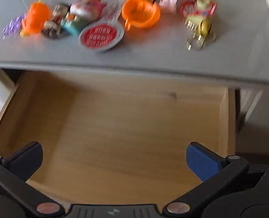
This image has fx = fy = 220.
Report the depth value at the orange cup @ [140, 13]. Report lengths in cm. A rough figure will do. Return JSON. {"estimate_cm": 29}
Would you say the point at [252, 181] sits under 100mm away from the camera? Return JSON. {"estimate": true}
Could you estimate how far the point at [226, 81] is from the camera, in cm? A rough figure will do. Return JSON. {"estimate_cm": 25}
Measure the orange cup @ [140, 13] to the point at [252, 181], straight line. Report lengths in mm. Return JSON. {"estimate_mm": 266}
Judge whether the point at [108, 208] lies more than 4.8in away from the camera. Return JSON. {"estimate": false}
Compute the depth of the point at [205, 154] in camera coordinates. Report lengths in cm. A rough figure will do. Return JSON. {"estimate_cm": 11}
